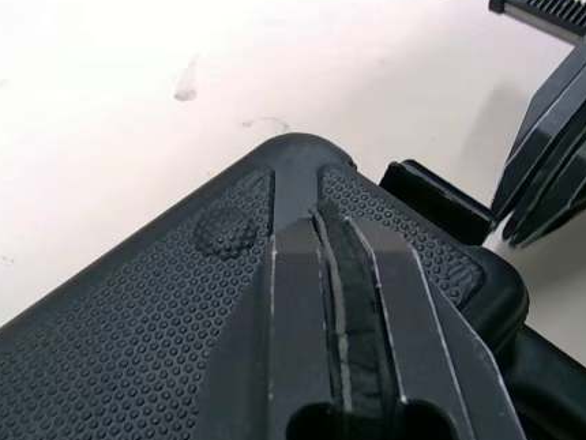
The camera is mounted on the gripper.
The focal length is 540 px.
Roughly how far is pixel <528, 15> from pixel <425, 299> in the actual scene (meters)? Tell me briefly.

Straight-line distance, pixel <528, 15> to pixel <425, 299>: 0.160 m.

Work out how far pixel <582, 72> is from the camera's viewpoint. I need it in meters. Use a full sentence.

The depth of pixel <582, 72> is 0.150 m.

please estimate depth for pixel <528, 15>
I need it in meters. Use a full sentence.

The depth of pixel <528, 15> is 0.186 m.

